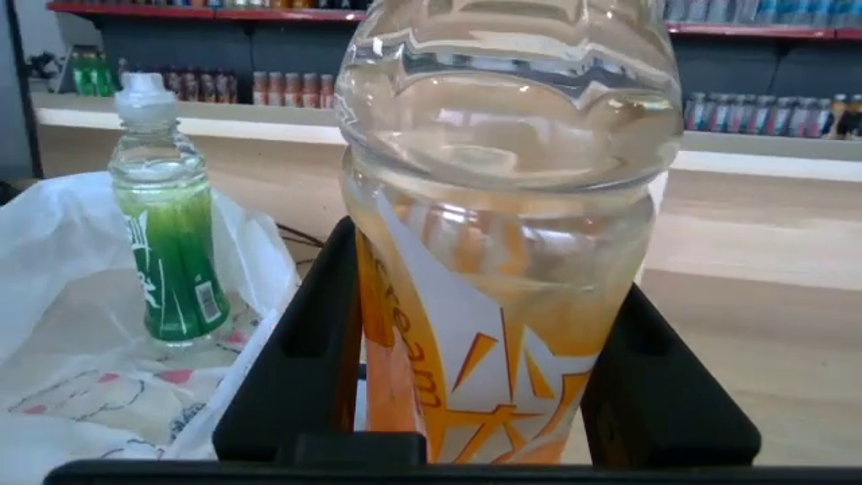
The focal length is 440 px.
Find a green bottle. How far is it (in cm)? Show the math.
Location: (164, 216)
Endpoints: (134, 72), (198, 337)
Span in pixels = √((198 - 134)² + (337 - 72)²) = 273 px
Real span ≈ 22.1 cm
Depth = focal length × real span / span in pixels = 440 × 22.1 / 273 = 35.6 cm
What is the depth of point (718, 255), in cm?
54.8
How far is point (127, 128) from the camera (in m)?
0.332
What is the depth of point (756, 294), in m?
0.544
